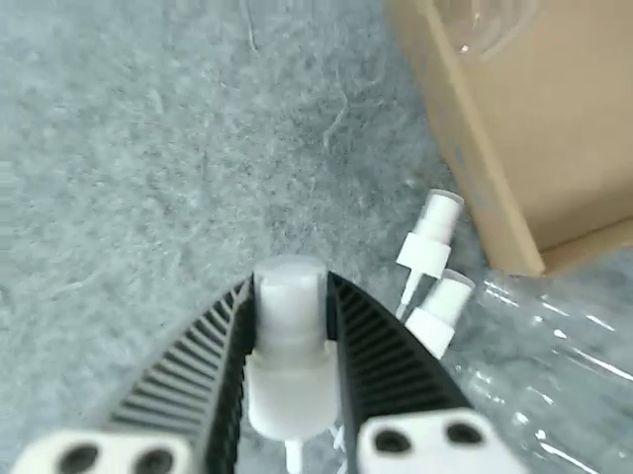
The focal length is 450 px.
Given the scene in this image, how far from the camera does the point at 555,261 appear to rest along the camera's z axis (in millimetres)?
202

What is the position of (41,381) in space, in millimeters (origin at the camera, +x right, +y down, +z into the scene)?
(-152, 77, 248)

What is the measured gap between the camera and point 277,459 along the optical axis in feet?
0.763

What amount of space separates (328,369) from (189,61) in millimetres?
194

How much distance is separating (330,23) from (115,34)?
12.2 centimetres

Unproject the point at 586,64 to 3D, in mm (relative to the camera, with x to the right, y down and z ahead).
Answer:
(134, -89, 222)

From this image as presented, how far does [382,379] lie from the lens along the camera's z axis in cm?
9.3

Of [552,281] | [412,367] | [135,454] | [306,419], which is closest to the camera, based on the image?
[135,454]

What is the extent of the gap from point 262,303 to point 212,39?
0.599ft

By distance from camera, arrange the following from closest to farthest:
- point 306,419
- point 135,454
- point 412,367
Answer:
point 135,454
point 412,367
point 306,419

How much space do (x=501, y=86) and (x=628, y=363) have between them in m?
0.148

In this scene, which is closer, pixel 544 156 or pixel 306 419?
pixel 306 419

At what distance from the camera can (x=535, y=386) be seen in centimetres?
21.7

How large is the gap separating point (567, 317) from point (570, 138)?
8.8cm

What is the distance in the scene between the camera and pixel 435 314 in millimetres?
214

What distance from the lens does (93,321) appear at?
0.803 feet

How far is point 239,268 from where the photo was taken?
0.237 metres

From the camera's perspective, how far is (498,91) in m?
0.227

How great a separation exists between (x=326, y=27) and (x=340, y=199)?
0.305 ft

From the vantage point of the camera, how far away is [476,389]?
0.222 m

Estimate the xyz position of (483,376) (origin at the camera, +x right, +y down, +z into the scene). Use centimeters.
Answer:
(8.3, 6.6, 22.1)

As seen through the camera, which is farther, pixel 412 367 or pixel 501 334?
pixel 501 334

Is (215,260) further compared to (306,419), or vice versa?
(215,260)
